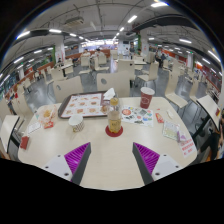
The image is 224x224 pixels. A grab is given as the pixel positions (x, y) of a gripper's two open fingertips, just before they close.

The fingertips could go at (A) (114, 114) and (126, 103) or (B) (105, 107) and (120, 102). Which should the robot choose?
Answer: B

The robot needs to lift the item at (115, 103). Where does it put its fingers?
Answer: [[106, 110], [120, 101]]

